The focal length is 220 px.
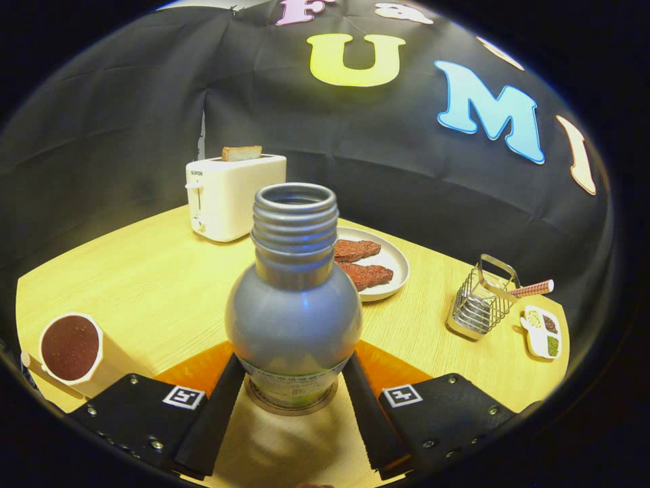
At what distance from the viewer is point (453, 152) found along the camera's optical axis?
42.0 centimetres

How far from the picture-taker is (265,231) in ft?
0.213

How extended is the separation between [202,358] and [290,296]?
0.078 meters

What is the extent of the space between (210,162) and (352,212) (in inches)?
15.72

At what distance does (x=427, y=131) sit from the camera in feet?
1.409

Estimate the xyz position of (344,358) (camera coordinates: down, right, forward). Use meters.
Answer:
(0.060, 0.011, 0.089)

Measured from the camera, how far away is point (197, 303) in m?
0.242

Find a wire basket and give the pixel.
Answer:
(480,301)

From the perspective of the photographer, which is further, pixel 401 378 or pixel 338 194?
pixel 338 194

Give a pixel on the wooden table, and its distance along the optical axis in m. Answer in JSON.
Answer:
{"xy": [145, 285], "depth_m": 0.249}

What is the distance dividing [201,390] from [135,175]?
93.4cm

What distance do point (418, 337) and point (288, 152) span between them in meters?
0.654

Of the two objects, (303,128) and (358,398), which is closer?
(358,398)

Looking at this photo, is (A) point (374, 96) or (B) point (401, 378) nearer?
(B) point (401, 378)

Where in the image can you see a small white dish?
(541, 332)

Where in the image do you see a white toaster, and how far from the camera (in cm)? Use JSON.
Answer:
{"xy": [233, 196], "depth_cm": 37.0}

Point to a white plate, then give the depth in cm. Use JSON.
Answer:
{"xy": [392, 261], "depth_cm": 36.7}

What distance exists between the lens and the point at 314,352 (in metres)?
0.075

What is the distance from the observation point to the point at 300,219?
62 millimetres

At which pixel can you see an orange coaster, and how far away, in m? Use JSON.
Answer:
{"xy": [388, 369], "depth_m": 0.095}

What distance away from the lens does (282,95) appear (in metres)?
0.554

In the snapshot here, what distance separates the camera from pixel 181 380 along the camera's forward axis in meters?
0.068

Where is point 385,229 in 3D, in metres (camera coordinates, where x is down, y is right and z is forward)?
(-0.046, 0.166, 0.590)
